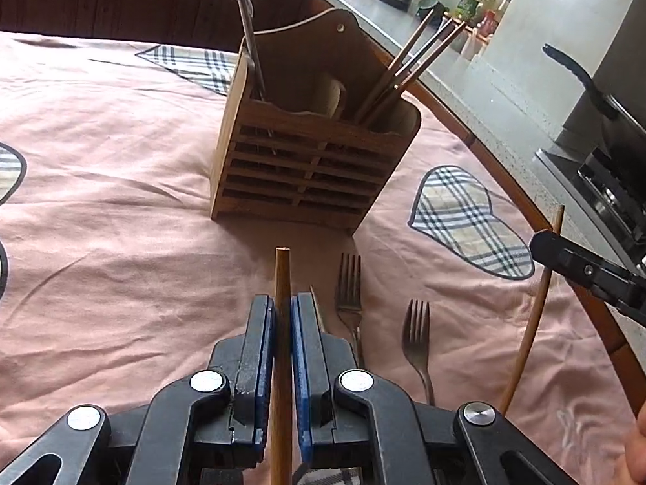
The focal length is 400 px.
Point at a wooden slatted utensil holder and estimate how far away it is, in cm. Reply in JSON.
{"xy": [294, 162], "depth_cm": 31.2}
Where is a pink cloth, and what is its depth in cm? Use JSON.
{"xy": [126, 285], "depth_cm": 25.8}
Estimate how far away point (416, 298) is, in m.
0.34
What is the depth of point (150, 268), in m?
0.28
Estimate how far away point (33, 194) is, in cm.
28.2
